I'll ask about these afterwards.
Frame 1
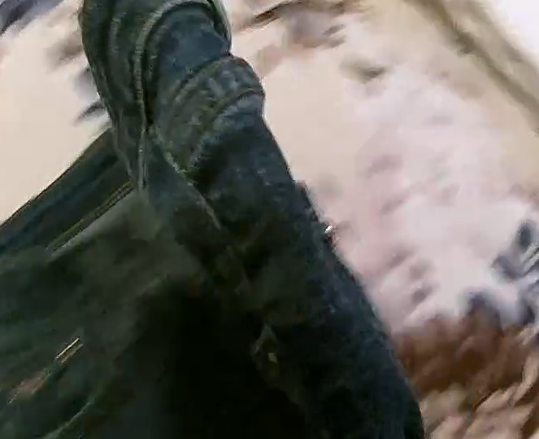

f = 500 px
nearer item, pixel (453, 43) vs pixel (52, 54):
pixel (52, 54)
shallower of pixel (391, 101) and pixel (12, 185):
pixel (12, 185)
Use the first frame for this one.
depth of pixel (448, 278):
29.3 cm
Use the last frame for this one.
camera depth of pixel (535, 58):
32.1 cm
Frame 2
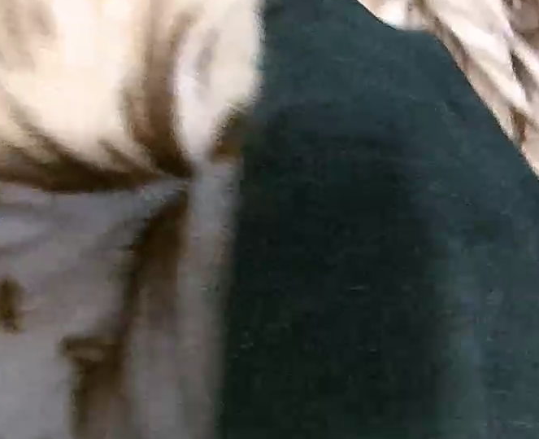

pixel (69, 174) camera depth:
10.1 cm
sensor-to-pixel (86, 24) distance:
10.8 cm
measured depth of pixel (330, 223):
11.2 cm
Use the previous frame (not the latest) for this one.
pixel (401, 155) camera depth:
30.7 cm
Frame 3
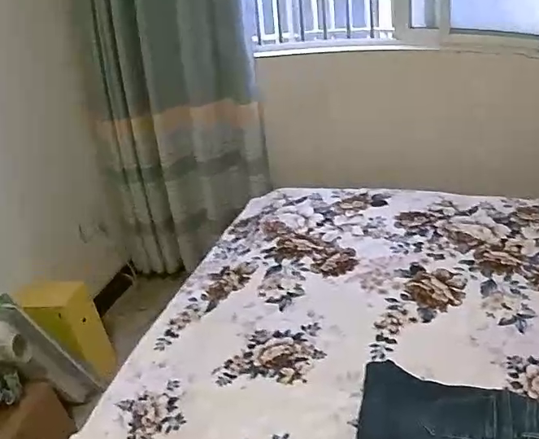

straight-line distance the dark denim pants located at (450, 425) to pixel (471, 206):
96.9 cm
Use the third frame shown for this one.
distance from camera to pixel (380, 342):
98.5 cm
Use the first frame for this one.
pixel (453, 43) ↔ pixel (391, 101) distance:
8.8 cm
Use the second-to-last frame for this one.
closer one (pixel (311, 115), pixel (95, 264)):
pixel (95, 264)
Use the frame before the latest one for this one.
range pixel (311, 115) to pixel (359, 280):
4.4 cm
